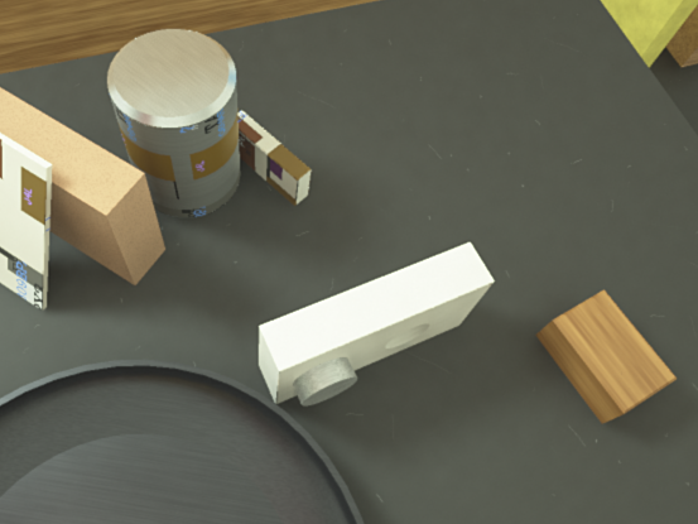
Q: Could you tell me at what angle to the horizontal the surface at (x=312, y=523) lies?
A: 22 deg
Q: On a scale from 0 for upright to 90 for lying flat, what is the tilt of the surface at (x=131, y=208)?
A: 0 deg
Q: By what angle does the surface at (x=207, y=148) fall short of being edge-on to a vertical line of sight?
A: 0 deg
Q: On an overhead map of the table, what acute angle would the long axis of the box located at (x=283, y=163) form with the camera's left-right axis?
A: 43 deg
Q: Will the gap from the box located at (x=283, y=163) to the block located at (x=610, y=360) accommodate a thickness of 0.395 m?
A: no
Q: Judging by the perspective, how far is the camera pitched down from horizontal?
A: 63 deg
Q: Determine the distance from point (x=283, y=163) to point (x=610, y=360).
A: 0.240 m
